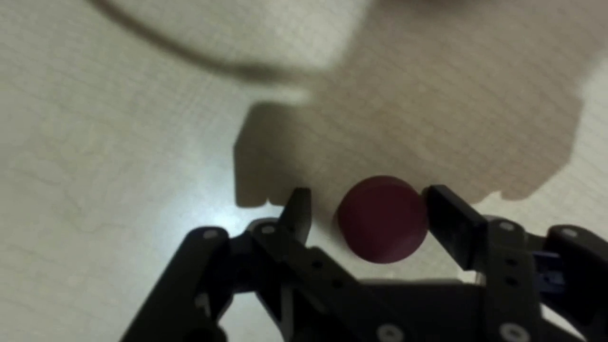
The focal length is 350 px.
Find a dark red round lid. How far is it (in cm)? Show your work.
Pixel: (383, 224)
Edges: (364, 180), (403, 258)
Apparent span = √((403 − 364)² + (258 − 180)²) = 87 px
Actual span ≈ 4.0 cm
Depth = focal length × actual span ÷ apparent span = 350 × 4.0 ÷ 87 = 16.1 cm
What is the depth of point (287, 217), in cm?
12.9
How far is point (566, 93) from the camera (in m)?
0.155
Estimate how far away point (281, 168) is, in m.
0.160
